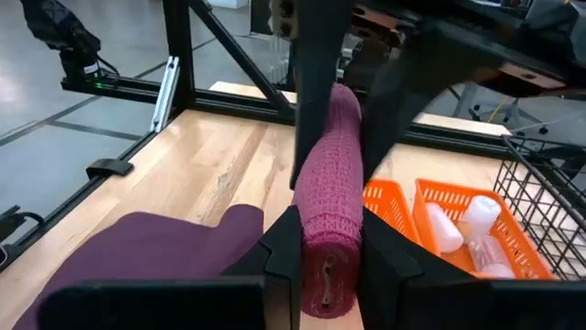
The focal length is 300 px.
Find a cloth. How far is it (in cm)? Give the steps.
Pixel: (328, 186)
Opposite edges: (293, 200), (362, 201)
Apparent size = sqrt((362 - 293)^2 + (201 - 200)^2) = 69 px
Physical size ≈ 2.2 cm
Depth = focal length * physical size / apparent size = 300 * 2.2 / 69 = 9.6 cm
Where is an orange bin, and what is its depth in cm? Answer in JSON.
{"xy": [452, 196], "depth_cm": 39.0}
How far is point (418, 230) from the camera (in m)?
0.35
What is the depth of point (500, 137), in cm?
61.6
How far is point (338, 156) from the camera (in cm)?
10.5
